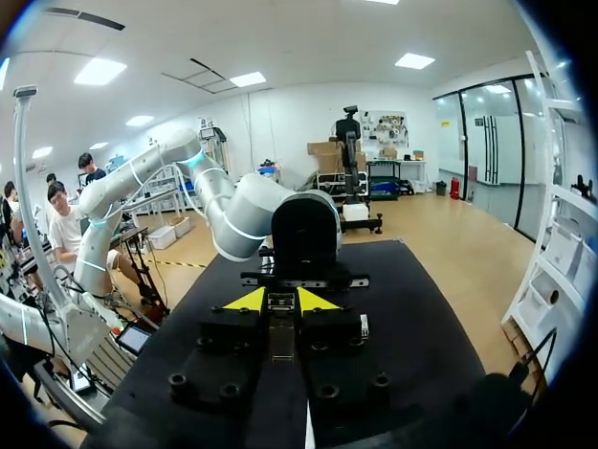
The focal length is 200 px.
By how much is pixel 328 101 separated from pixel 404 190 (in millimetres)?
2326

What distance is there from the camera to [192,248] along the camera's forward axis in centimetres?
237.8

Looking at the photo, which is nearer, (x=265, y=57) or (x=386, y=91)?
(x=265, y=57)

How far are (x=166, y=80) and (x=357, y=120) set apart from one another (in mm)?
3553

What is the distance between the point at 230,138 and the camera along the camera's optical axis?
373.9cm

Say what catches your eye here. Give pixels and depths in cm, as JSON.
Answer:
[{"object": "module", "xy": [280, 324], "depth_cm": 9.8}]

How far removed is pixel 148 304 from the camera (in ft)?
4.442

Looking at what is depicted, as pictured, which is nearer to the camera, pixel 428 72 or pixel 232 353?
pixel 232 353

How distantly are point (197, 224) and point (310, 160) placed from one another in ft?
8.110

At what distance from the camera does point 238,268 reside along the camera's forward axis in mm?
610

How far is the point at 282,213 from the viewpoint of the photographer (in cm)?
20.2

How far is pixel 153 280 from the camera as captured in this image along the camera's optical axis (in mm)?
1705

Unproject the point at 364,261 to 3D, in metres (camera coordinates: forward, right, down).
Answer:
(0.584, 0.197, 0.114)

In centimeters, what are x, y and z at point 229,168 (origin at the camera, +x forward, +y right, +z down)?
(395.4, -146.2, -116.4)

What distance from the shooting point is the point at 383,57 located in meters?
2.162

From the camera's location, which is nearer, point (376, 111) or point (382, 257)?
point (382, 257)

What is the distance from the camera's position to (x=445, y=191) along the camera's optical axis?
3.489 meters

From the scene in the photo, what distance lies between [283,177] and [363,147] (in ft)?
5.731
